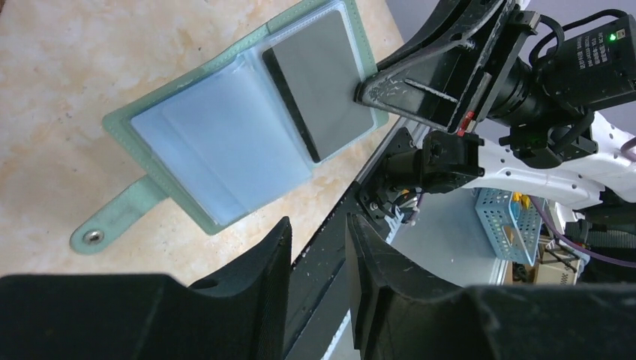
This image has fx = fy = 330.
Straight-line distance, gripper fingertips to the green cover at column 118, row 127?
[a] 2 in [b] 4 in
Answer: b
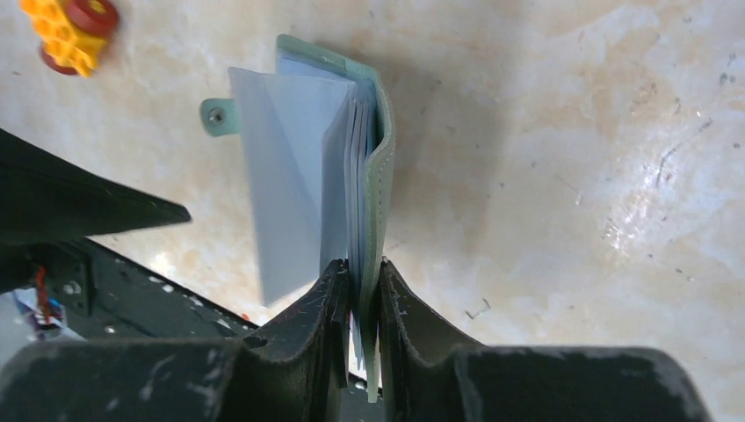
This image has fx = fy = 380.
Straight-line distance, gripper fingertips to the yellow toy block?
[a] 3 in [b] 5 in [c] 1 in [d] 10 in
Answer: d
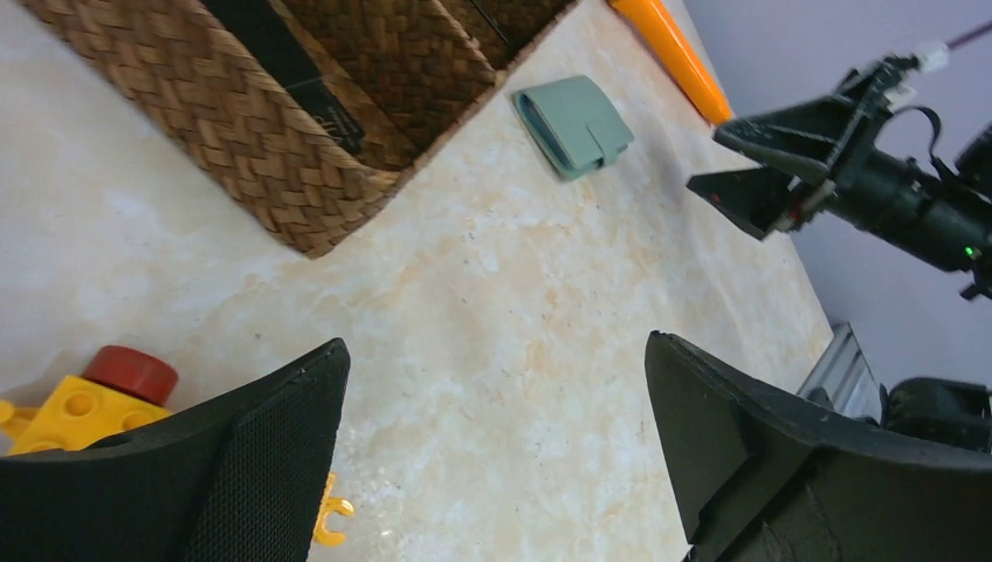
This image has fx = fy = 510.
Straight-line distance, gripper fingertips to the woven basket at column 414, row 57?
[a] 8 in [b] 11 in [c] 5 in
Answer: a
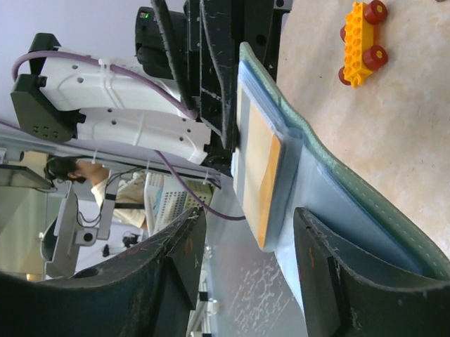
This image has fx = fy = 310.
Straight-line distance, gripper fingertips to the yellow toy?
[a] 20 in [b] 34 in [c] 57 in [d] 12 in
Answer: d
